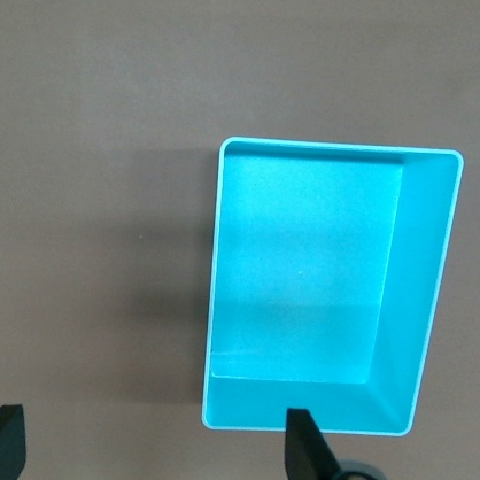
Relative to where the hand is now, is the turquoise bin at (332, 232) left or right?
right
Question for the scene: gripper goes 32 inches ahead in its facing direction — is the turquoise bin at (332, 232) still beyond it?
no
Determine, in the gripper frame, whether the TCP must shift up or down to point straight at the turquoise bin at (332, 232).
up
